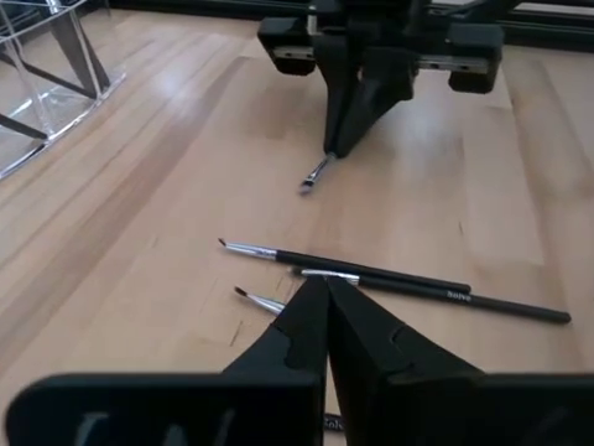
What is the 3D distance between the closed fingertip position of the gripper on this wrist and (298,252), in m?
0.124

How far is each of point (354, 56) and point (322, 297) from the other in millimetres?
258

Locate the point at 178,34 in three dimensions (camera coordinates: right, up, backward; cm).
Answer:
(-14.5, 23.2, -48.9)

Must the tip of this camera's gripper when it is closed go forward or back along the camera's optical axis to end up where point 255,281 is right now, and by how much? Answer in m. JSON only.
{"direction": "forward", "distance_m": 0.109}

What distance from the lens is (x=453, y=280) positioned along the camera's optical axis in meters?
0.220

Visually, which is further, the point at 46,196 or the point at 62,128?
the point at 62,128

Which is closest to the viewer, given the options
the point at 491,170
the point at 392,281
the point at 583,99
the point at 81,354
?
the point at 81,354

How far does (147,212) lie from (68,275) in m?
0.061

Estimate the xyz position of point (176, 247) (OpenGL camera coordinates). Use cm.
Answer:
(-7.1, -1.4, -23.6)

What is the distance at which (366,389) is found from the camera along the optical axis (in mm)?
68

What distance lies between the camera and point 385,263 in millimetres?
228

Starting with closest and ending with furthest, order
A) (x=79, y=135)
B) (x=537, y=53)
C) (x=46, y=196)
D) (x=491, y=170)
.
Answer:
1. (x=46, y=196)
2. (x=491, y=170)
3. (x=79, y=135)
4. (x=537, y=53)

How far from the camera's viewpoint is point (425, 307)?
207mm

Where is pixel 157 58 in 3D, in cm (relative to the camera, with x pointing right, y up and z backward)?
(-15.2, 17.9, -43.5)

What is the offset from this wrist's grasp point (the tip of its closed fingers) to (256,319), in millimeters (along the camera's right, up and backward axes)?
(-29, -28, -92)

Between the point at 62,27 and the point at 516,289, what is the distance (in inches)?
15.08

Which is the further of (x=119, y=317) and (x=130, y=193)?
(x=130, y=193)

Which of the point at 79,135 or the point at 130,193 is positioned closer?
the point at 130,193

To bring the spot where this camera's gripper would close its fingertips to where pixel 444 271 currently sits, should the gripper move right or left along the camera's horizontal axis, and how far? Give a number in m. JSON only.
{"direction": "right", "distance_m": 0.074}

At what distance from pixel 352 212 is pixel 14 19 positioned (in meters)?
0.329

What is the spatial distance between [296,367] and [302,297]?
3.0 cm

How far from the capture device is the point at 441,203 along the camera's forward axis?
0.267 metres

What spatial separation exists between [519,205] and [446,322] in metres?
0.117

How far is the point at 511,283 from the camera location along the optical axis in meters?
0.220

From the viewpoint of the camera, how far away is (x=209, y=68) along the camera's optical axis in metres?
0.418

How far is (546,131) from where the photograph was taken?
33.6cm

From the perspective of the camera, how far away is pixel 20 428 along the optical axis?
0.034 metres
